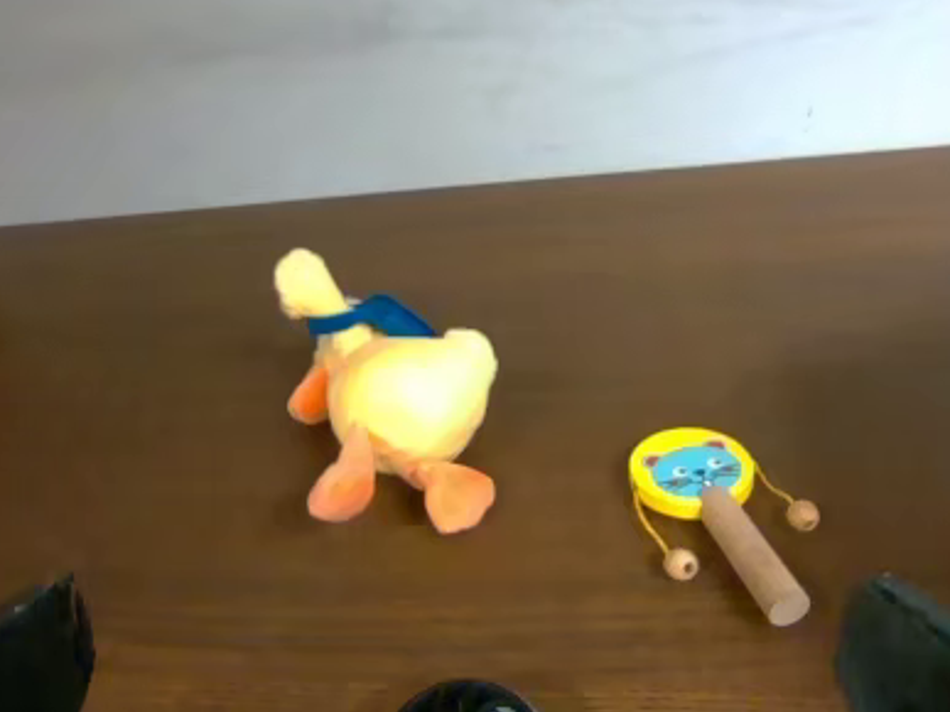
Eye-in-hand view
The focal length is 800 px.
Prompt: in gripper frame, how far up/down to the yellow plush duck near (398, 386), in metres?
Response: down by 0.093

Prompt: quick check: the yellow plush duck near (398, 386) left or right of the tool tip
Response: left

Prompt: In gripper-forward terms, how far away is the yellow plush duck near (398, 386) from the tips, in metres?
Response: 0.222

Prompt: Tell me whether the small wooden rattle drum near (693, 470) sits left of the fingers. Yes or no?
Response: No.

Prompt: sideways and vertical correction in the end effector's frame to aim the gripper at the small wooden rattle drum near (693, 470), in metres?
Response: right by 0.092 and down by 0.119

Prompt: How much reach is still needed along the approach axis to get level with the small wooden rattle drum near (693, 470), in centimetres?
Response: 19.9

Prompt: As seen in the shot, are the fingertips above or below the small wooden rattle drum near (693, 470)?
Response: Below.

